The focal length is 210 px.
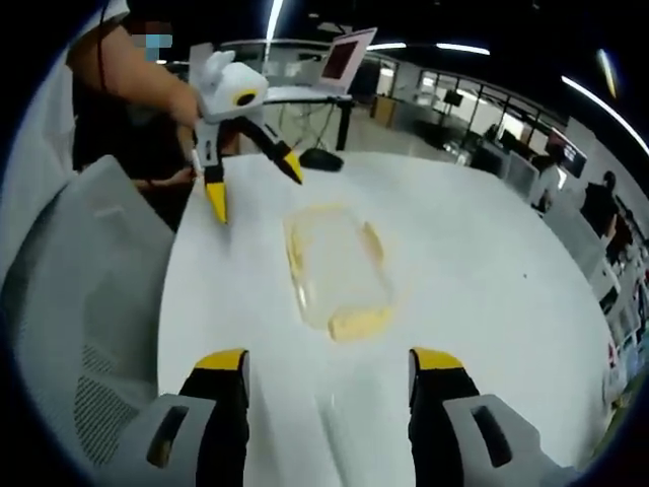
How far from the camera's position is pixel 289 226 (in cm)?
30.4

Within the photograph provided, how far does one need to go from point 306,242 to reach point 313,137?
77.4cm

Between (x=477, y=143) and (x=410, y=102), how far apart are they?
178.8cm

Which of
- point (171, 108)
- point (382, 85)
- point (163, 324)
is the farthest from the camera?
point (382, 85)

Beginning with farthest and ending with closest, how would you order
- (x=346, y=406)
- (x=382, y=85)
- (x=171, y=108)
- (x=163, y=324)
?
(x=382, y=85), (x=171, y=108), (x=163, y=324), (x=346, y=406)

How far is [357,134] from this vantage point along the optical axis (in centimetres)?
317.4

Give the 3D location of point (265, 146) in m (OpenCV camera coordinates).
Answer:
(-0.085, -0.140, 0.261)

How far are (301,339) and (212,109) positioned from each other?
0.877ft

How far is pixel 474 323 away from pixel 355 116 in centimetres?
531.3

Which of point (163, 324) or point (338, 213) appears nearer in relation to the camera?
point (163, 324)

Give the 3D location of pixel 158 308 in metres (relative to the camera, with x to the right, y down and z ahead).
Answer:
(-0.203, 0.072, 0.192)

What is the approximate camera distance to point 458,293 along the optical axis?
254mm

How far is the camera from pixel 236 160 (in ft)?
1.480

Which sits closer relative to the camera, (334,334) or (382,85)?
(334,334)

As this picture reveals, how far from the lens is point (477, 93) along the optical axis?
2.999 metres

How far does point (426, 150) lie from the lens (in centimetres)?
333.0

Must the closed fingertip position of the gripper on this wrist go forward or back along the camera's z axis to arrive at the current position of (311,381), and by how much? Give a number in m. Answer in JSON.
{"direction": "forward", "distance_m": 0.037}

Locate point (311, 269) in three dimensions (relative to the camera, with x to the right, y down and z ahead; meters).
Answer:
(-0.019, 0.024, 0.254)

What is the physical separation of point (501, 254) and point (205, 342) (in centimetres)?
51.0

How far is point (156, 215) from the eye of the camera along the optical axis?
9.45 inches

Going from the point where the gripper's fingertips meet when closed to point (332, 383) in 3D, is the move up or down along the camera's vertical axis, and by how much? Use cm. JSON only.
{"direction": "down", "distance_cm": 6.4}

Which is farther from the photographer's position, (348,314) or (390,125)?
(390,125)

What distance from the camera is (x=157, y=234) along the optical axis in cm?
23.9

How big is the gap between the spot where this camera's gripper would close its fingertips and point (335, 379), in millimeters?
74

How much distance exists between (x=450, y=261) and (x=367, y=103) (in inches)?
219.54

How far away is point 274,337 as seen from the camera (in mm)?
190

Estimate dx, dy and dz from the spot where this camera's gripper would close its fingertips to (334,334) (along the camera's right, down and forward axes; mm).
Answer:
(-5, 27, 69)
